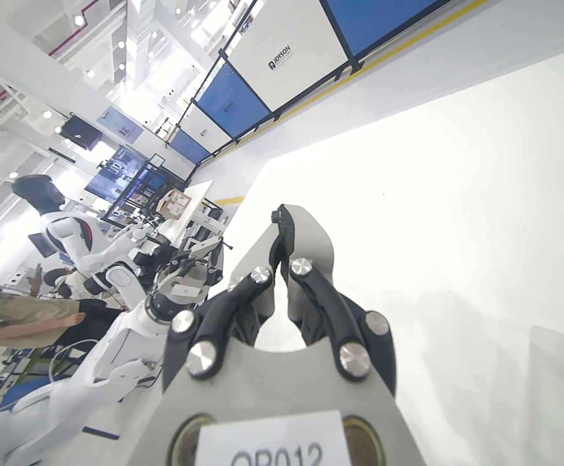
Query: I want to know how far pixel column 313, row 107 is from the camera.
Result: around 227cm
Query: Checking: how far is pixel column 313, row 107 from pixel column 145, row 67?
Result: around 497cm
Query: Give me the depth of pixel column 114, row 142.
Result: around 416cm
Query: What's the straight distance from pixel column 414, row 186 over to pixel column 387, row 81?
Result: around 178cm
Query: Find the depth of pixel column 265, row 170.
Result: around 77cm
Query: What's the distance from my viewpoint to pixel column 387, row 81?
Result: around 160cm
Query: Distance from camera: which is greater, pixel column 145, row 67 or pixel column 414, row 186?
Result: pixel column 145, row 67
